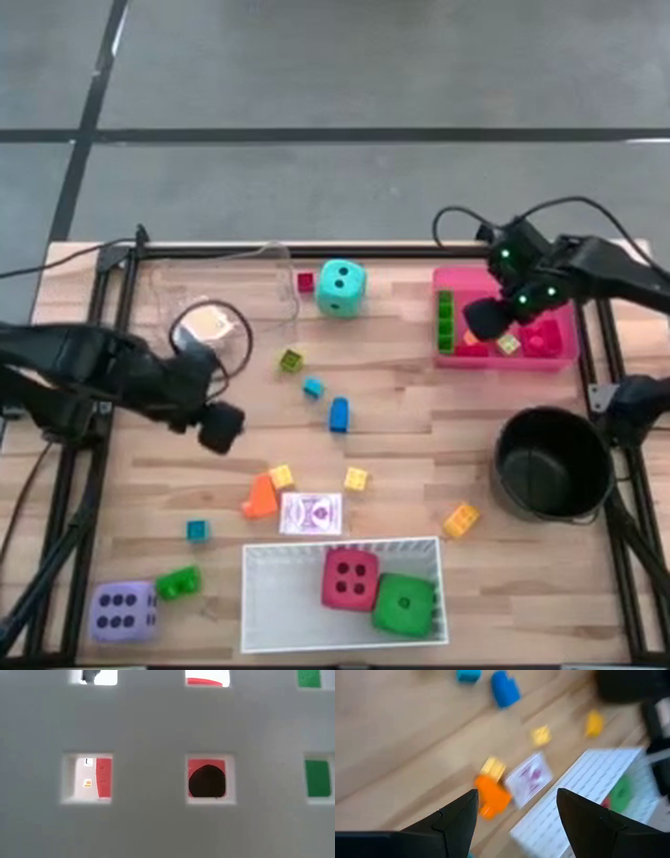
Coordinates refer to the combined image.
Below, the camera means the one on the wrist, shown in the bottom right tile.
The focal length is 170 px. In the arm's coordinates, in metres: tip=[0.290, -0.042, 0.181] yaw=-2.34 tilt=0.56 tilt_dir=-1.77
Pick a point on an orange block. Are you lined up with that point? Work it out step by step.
Orange block: at (491, 795)
Where the gripper would land: (455, 771)
Offset right in the picture ≈ 0.051 m
Offset up in the picture ≈ -0.040 m
Picture right, in the arm's axes = (cos(yaw), sin(yaw)) = (cos(-2.34), sin(-2.34)) = (-0.696, -0.718)
Picture up, in the arm's axes = (-sin(yaw), cos(yaw)) = (0.718, -0.696)
Move = offset right × picture right + offset up × picture up = 0.051 × (-0.696, -0.718) + (-0.040) × (0.718, -0.696) = (-0.064, -0.009) m
Target = tip + move = (0.290, -0.042) + (-0.064, -0.009) = (0.226, -0.051) m
Length of the move = √((-0.064)² + (-0.009)²) = 0.065 m
Lined up (within 0.02 m)? 0.065 ≥ 0.02, so no
